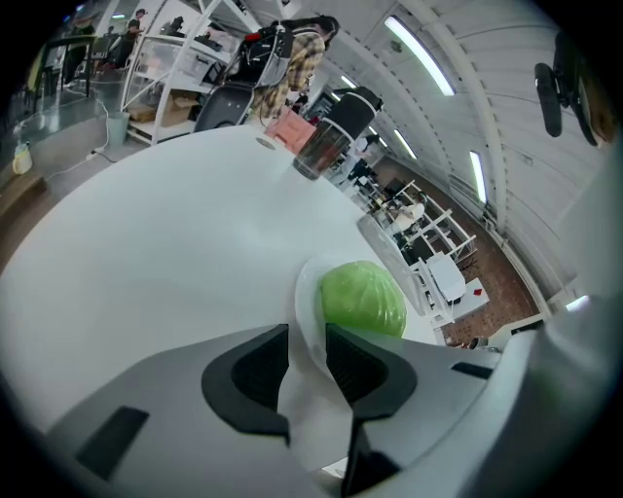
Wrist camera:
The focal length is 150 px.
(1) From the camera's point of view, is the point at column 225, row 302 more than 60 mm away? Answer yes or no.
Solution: yes
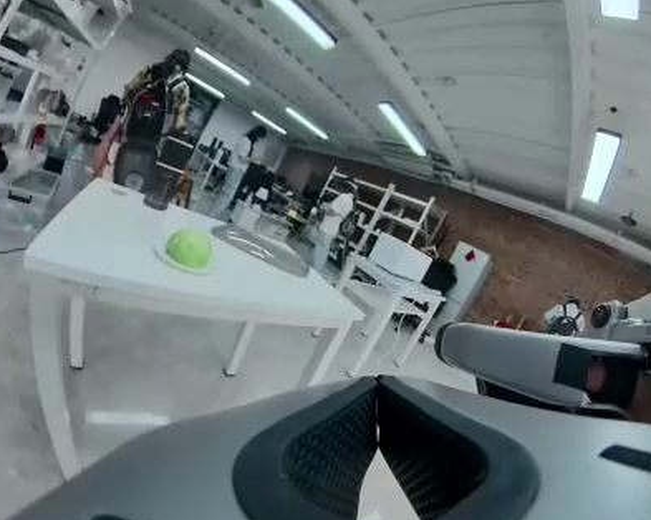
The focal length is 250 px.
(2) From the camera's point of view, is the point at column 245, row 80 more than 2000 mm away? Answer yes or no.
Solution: yes
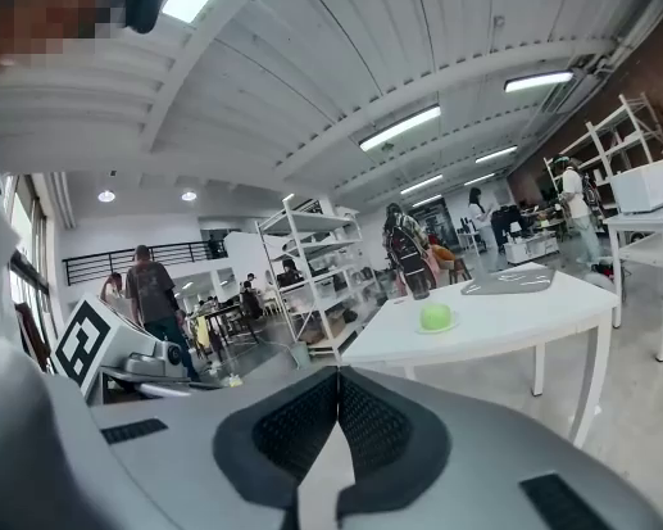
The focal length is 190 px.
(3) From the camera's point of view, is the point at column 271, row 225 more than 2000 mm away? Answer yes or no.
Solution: yes
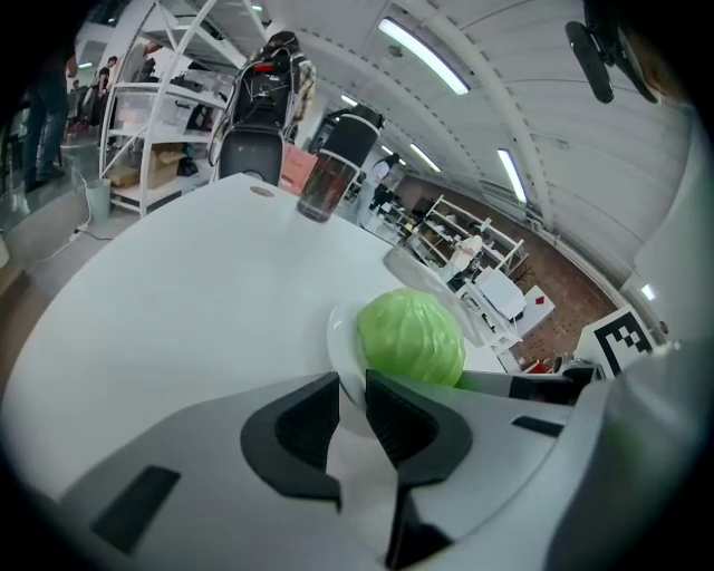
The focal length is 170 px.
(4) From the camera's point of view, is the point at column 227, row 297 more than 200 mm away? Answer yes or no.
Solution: no
